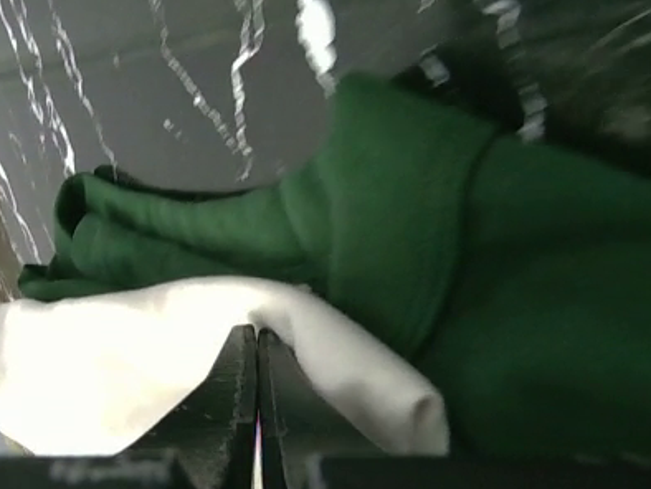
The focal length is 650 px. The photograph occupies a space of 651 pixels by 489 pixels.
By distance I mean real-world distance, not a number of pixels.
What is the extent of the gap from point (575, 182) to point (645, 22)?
0.068 ft

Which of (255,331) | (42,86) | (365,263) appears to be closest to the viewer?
(365,263)

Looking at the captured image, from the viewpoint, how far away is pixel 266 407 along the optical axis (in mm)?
96

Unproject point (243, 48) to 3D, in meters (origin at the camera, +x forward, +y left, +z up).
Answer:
(0.142, 0.018, 0.043)

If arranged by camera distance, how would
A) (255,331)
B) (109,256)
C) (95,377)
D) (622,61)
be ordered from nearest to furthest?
(622,61)
(255,331)
(95,377)
(109,256)

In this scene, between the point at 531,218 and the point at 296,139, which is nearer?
the point at 531,218

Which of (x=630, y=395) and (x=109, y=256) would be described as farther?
(x=109, y=256)

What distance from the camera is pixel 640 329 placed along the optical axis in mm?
86

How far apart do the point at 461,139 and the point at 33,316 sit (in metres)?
0.167

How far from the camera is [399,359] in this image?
113mm

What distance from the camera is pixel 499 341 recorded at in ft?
0.327

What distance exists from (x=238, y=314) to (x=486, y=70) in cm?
7.3

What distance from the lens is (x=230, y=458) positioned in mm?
75

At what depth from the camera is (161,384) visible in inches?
6.64

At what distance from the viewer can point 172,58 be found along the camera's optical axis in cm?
16.7

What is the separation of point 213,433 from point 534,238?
0.173 ft

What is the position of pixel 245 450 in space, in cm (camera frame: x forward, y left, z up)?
(8.0, 1.0, -2.6)

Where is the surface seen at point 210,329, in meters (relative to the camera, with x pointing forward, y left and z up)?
(0.149, 0.027, -0.020)

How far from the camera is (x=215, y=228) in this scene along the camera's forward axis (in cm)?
16.6

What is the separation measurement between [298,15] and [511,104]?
0.049m

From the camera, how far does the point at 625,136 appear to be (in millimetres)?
87

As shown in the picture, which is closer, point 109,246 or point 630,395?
point 630,395
